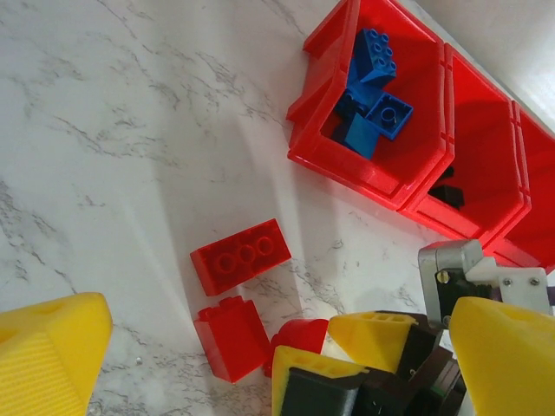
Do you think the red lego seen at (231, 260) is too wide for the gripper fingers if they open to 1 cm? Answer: Yes
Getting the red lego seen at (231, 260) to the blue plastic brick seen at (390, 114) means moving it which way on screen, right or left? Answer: right
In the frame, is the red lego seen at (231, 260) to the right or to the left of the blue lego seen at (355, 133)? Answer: left
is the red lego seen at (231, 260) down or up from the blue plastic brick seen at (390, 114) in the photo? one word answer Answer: down
